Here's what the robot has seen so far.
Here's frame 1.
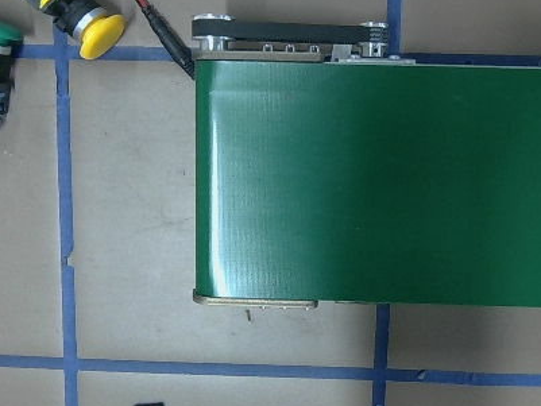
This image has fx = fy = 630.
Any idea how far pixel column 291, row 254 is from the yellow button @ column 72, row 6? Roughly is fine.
Estimated: 22 cm.
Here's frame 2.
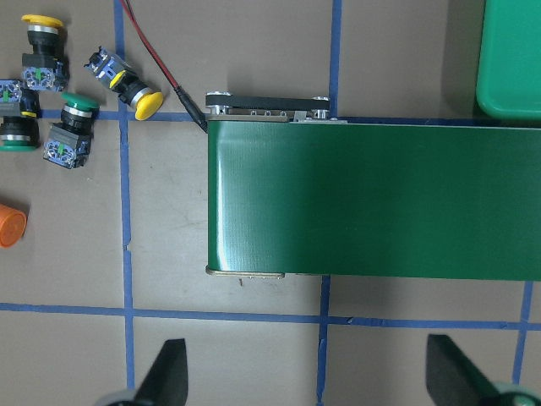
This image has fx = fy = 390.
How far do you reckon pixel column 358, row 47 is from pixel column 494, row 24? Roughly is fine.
That's roughly 14 cm.
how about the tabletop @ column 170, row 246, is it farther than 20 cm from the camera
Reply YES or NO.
YES
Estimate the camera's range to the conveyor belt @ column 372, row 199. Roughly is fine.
Roughly 38 cm.
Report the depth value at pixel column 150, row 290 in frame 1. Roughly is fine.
Looks like 48 cm.
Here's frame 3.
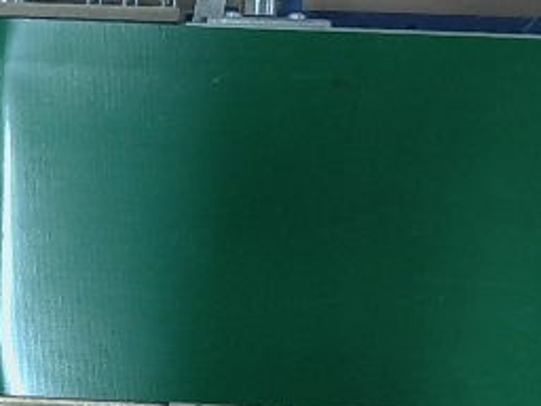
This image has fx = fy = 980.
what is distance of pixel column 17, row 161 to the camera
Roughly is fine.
Somewhere near 37 cm.
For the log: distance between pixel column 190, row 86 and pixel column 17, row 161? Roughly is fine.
It comes to 7 cm.
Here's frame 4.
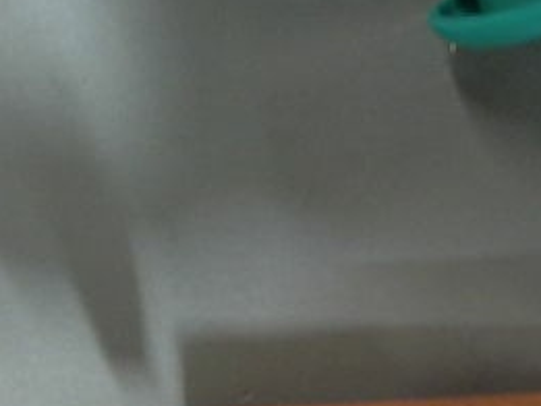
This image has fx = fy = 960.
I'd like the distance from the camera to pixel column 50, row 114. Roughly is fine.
Depth: 16 cm.
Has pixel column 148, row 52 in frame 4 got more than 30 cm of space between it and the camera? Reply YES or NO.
NO
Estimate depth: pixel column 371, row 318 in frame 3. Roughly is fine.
The depth is 39 cm.
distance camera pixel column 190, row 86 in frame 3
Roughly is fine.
37 cm.
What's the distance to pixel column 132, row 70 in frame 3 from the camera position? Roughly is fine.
37 cm or so.
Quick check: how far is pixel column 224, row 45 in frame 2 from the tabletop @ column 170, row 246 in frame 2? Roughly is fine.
About 24 cm, straight-line.
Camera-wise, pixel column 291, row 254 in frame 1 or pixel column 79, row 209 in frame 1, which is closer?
That would be pixel column 291, row 254 in frame 1.
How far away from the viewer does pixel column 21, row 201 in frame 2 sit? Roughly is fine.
47 cm.
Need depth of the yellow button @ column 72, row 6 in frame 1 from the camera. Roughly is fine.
Approximately 42 cm.
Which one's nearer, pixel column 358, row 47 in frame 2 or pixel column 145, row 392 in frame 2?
Pixel column 145, row 392 in frame 2 is in front.
